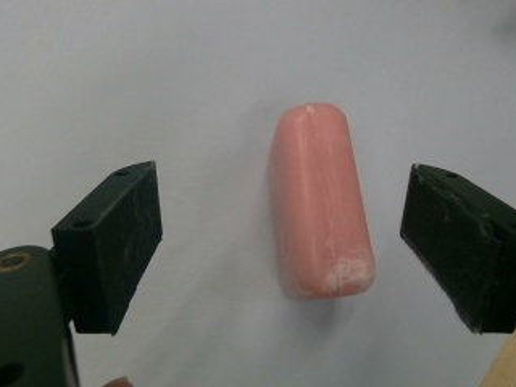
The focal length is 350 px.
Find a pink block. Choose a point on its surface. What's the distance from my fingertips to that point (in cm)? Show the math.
Where the fingertips would meet: at (291, 199), depth ≈ 11.2 cm
Pink block: at (320, 220), depth ≈ 12.7 cm
Ahead = object depth − fingertip depth = 12.7 − 11.2 = 1.5 cm
Right of the fingertips ≈ 1.2 cm
Down from the fingertips ≈ 0.8 cm
Straight-line distance = √(ahead² + right² + down²) = √(1.5² + 1.2² + 0.8²) = 2.1 cm
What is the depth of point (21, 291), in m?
0.06
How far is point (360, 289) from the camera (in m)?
0.12
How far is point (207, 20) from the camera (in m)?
0.21
